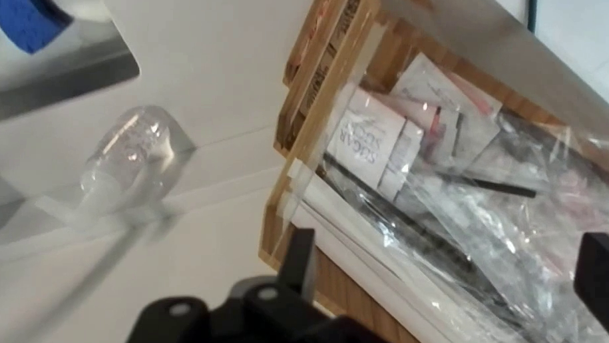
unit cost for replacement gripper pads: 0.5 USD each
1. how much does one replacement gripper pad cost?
One replacement gripper pad costs 0.5 USD.
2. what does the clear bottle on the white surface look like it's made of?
It looks like it's made of transparent plastic.
3. I need to know which is nearer the camera, the spot at (364, 304) or the packets at (522, 230). Answer in JSON.
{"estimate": "packets"}
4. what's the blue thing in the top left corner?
looks like a blue sponge
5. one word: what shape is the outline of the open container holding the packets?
Rectangular
